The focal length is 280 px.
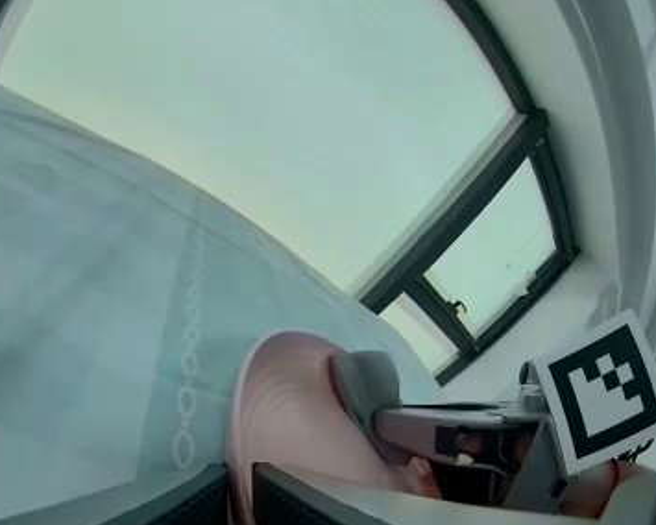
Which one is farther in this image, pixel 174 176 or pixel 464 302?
pixel 464 302

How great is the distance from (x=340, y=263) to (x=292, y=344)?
918 millimetres

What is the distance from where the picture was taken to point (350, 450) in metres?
0.168

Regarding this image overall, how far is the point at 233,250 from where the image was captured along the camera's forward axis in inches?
14.19

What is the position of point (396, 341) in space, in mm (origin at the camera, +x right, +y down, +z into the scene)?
(181, 195, 719)

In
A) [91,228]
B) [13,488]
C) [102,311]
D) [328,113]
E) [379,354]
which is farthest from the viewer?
[328,113]

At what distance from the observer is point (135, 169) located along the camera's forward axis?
0.356 metres

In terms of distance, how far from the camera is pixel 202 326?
0.588ft

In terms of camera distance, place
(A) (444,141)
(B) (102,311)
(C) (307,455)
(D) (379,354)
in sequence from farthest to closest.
(A) (444,141)
(D) (379,354)
(C) (307,455)
(B) (102,311)

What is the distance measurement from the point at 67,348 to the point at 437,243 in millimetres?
1140

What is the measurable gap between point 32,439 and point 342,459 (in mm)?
170

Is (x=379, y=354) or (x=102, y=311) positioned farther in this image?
(x=379, y=354)

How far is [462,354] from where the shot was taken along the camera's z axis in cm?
155.9

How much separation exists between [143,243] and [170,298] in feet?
0.233

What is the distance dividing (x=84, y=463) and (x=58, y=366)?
4.4 centimetres

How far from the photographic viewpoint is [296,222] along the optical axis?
96.3 centimetres

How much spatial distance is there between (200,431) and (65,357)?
7.5 centimetres

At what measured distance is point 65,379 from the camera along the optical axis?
73 millimetres

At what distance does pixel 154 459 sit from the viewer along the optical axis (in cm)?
7.9

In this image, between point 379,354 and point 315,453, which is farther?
point 379,354

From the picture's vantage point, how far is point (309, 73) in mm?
783

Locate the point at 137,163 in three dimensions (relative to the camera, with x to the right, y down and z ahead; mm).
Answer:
(-295, -179, 389)

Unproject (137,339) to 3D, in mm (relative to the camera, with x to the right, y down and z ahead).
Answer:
(-102, 39, 124)
